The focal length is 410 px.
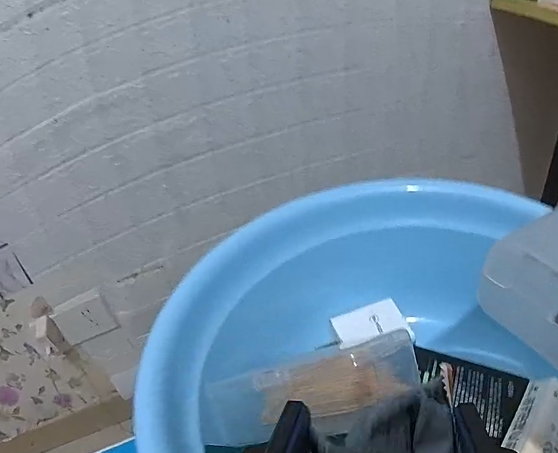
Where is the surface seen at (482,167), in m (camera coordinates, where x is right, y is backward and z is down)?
(0.432, -0.796, -0.144)

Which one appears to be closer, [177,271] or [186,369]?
[186,369]

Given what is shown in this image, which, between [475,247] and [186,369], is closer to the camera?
[186,369]

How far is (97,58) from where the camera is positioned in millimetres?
493

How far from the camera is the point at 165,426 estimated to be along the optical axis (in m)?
0.14

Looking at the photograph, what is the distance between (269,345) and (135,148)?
452 millimetres

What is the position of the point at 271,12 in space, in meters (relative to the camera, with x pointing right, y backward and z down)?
(-0.028, -0.531, -0.313)

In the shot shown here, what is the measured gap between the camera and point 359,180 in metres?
0.73

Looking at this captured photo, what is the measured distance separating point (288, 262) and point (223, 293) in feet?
0.15

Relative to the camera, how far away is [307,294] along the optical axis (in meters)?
0.25

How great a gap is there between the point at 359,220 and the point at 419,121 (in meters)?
0.53

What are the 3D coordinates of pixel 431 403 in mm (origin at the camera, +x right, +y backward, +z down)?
(41, -97, 48)

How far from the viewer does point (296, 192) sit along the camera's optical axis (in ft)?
2.33

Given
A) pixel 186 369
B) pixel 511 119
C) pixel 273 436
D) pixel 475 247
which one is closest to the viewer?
pixel 273 436

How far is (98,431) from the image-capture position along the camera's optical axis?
0.84m

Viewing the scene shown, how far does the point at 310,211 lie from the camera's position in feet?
0.82

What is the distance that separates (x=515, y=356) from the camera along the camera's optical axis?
0.717ft

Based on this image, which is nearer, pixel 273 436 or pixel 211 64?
pixel 273 436

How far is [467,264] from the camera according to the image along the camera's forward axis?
0.788 feet

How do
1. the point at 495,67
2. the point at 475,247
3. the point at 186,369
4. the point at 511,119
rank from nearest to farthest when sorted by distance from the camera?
the point at 186,369 < the point at 475,247 < the point at 495,67 < the point at 511,119

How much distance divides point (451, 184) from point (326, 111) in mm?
434

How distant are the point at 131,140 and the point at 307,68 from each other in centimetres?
28.3

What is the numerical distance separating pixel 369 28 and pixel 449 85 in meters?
0.20
